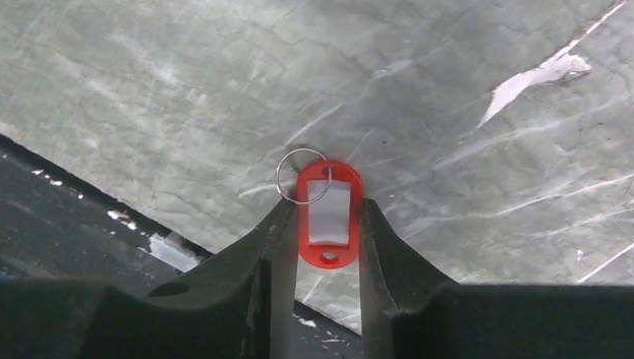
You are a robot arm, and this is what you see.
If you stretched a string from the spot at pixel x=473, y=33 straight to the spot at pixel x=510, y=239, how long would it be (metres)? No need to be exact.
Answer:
Roughly 0.08 metres in a straight line.
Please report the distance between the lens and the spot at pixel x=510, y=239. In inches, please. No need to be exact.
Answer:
Close to 6 inches.
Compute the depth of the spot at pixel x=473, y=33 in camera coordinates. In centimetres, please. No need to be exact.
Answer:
The camera is 11 centimetres from the spot at pixel x=473, y=33.
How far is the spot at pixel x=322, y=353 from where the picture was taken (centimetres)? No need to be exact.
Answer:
Looks like 20 centimetres.
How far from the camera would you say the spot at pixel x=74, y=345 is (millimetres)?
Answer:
Somewhere near 35 millimetres.
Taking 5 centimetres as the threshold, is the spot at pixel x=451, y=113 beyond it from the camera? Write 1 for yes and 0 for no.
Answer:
1
